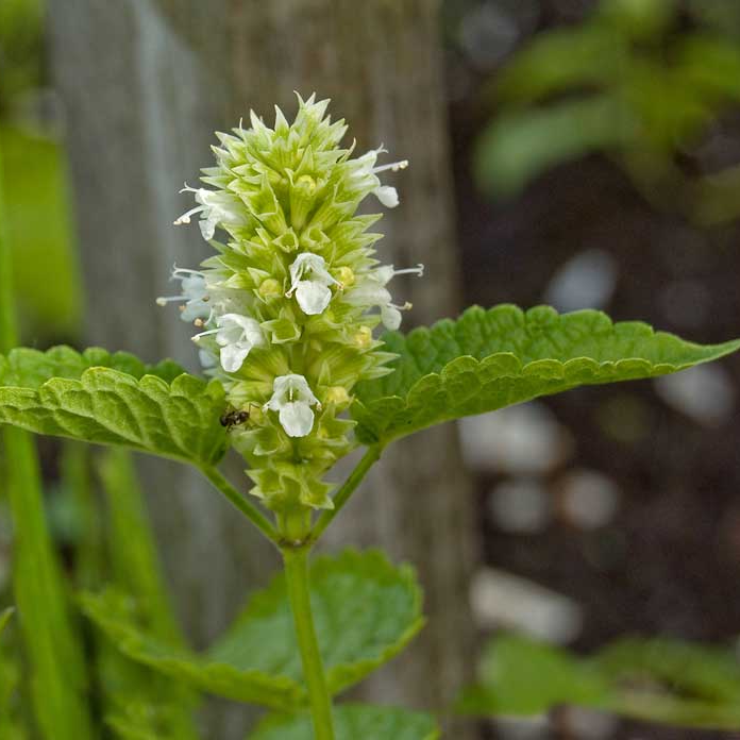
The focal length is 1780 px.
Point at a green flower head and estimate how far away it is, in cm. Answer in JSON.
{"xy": [289, 293], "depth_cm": 15.7}
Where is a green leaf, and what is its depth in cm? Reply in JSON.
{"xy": [53, 398], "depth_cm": 15.6}
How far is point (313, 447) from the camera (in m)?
0.165
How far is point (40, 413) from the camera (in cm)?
15.8
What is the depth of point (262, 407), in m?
0.162
